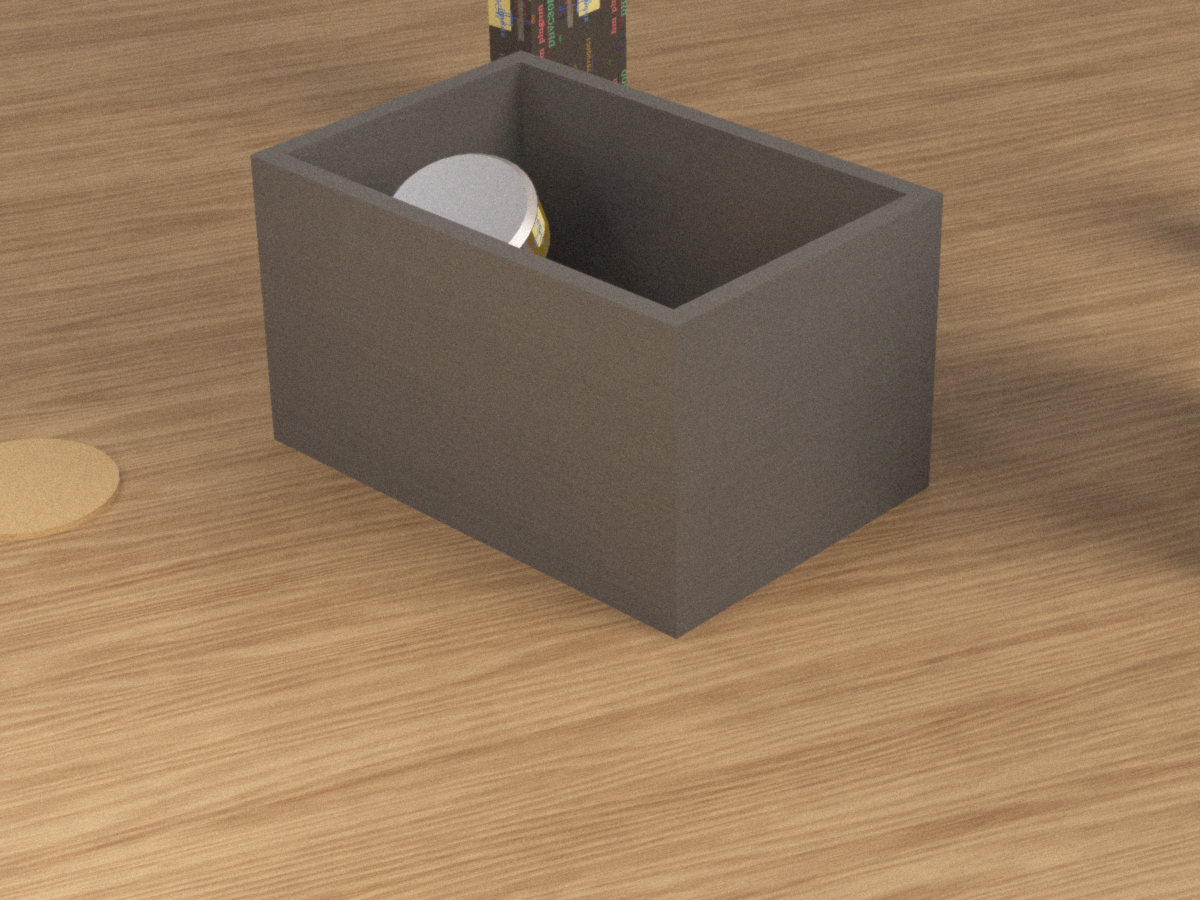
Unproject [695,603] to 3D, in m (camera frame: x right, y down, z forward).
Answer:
(0.047, 0.075, 1.345)

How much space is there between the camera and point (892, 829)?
3.965 feet

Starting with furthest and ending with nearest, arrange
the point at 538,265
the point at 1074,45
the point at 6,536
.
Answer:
the point at 1074,45
the point at 6,536
the point at 538,265

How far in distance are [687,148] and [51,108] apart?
2.115 ft

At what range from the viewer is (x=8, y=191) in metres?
1.827

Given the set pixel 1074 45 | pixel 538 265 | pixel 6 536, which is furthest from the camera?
pixel 1074 45

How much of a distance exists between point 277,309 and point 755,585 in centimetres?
30.5

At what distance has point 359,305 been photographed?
1424 millimetres

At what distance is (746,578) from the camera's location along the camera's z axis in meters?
1.371

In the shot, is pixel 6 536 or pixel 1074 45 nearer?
pixel 6 536

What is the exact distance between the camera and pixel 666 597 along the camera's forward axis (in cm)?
133.7

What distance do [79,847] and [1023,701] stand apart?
1.437 ft

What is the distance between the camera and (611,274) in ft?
5.135

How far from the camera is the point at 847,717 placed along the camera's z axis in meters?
1.283

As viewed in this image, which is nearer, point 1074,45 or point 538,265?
point 538,265

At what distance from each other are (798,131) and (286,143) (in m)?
0.537

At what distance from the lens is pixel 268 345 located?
1496 mm

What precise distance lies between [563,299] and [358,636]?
196mm

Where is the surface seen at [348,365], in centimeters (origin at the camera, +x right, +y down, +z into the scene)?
(-13.2, -4.4, 145.1)

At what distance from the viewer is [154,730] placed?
4.210 feet

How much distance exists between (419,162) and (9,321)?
30.2 cm

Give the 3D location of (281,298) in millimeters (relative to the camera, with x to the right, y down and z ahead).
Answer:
(-170, -81, 1471)

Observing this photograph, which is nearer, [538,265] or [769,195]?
[538,265]
